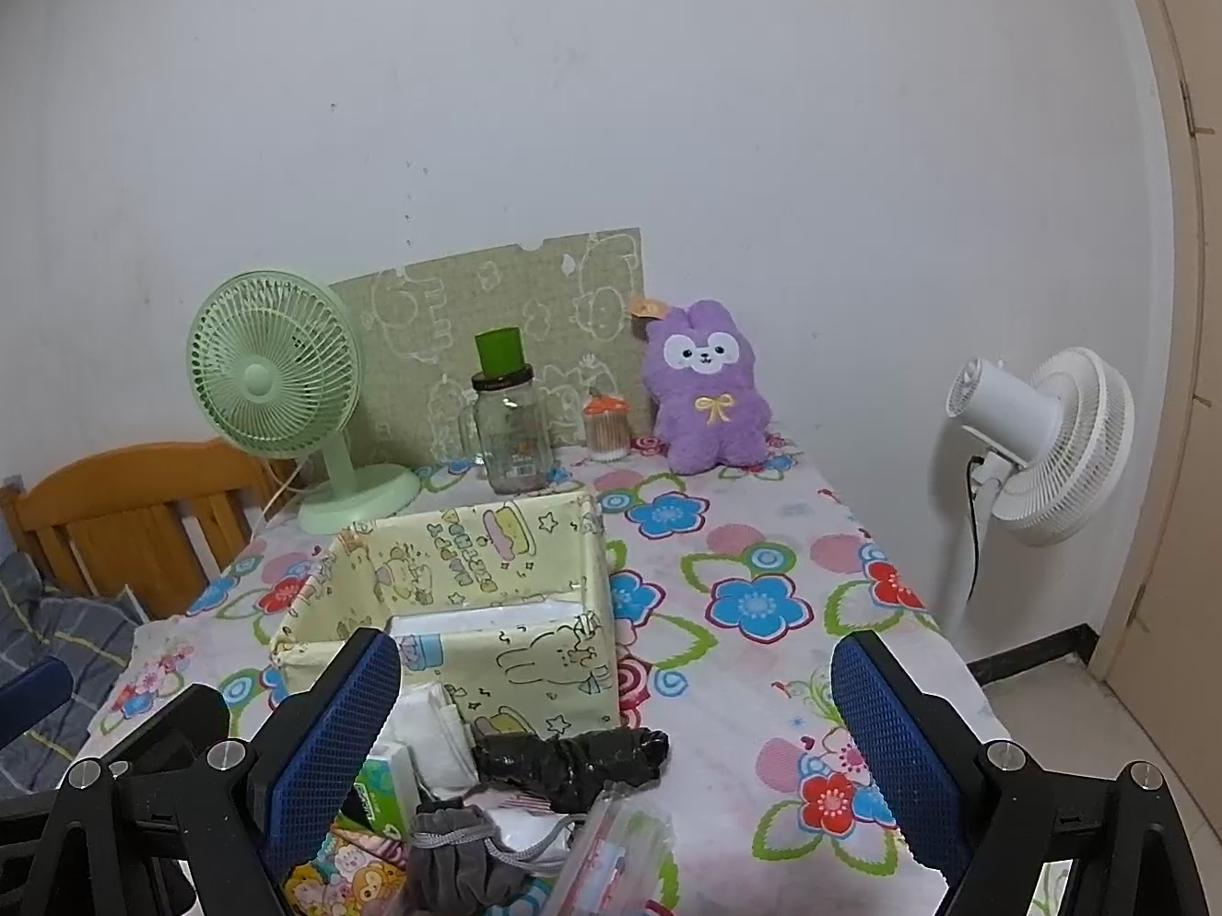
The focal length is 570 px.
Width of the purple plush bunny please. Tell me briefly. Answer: Just about 0.119 m.
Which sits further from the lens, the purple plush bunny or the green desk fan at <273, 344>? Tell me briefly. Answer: I think the purple plush bunny.
